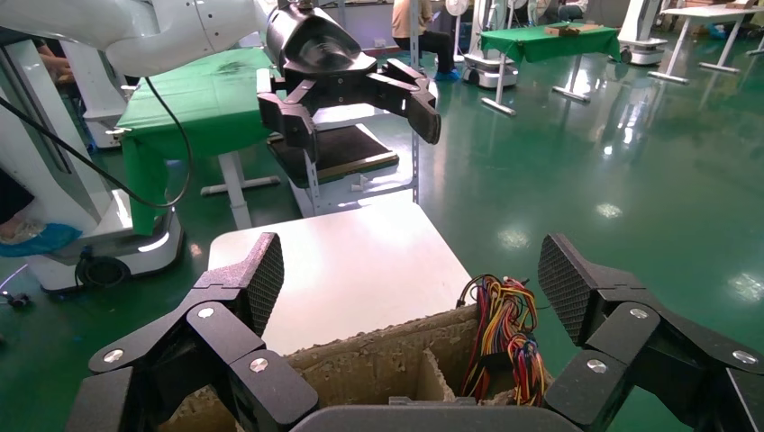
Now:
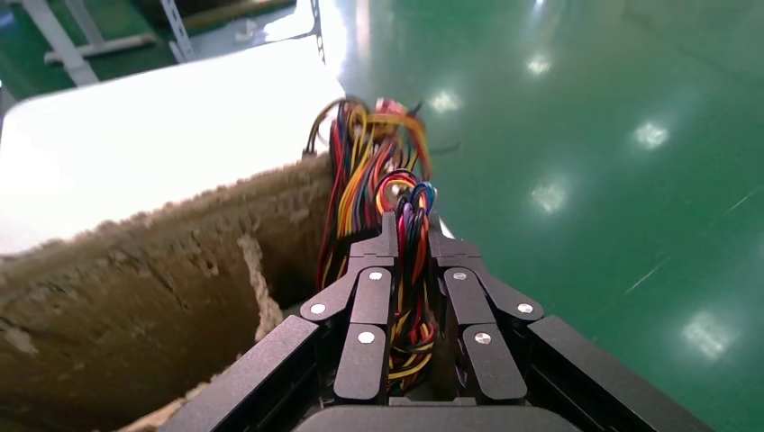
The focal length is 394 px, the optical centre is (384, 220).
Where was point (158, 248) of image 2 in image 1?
[382, 350]
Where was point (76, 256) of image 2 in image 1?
[346, 349]
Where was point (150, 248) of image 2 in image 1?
[379, 349]
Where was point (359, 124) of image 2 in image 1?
[495, 290]
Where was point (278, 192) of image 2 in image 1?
[447, 325]
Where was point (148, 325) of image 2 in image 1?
[354, 398]
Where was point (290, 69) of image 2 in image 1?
[406, 223]
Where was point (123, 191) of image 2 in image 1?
[287, 305]
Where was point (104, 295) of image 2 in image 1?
[348, 374]
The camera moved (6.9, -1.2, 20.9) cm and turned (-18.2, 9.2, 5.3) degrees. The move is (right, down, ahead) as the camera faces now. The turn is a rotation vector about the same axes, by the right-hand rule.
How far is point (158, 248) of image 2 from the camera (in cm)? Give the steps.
In image 1: (382, 350)
Lens distortion: small
Corrected for the turn = (382, 350) rotated by (18.2, -9.2, -5.3) degrees = (325, 224)
Disparity in x = 325 - 158 = 167 px
Pixels from centre = 325 - 384 = -59 px
Depth = (focal length * move right - pixels from centre * move ahead) / disparity = (394 * 6.9 - (-59) * 20.9) / 167 = (2718.6 - (-1233.1)) / 167 = 3951.7 / 167 = 23.7 cm
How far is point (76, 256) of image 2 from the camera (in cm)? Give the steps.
In image 1: (346, 349)
Lens distortion: small
Corrected for the turn = (346, 349) rotated by (18.2, -9.2, -5.3) degrees = (290, 227)
Disparity in x = 290 - 76 = 214 px
Pixels from centre = 290 - 384 = -94 px
Depth = (focal length * move right - pixels from centre * move ahead) / disparity = (394 * 6.9 - (-94) * 20.9) / 214 = (2718.6 - (-1964.6)) / 214 = 4683.2 / 214 = 21.9 cm
